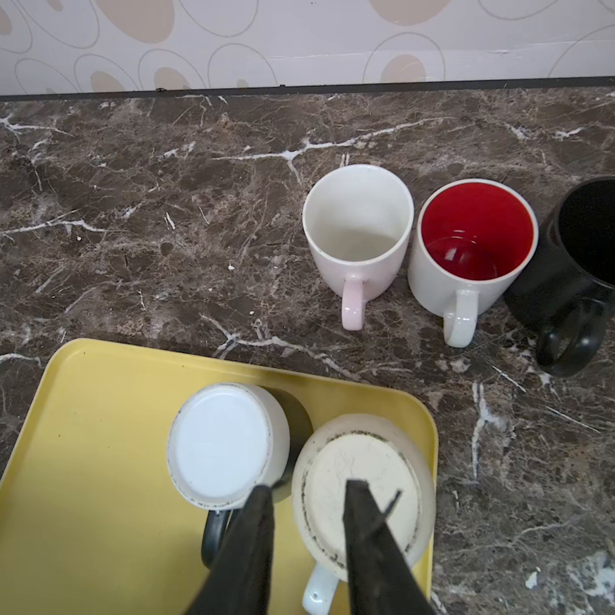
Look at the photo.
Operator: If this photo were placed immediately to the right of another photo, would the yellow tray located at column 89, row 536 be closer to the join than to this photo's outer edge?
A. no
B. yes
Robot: B
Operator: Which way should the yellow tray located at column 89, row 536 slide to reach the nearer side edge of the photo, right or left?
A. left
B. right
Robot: A
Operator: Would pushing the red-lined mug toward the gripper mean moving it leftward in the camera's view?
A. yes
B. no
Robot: A
